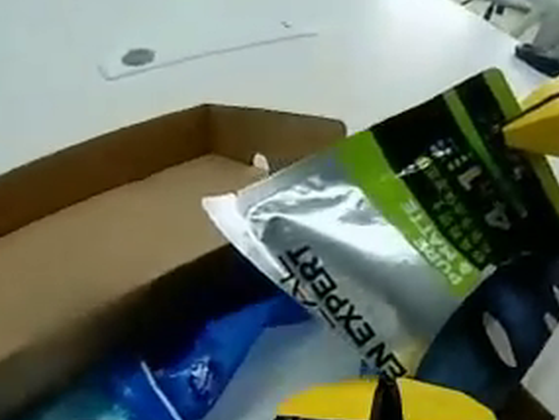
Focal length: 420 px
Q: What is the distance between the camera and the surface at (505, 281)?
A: 15 cm
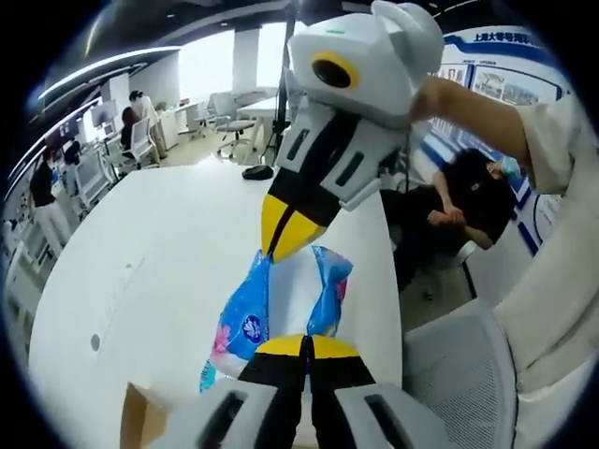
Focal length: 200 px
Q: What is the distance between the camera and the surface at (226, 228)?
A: 43 cm
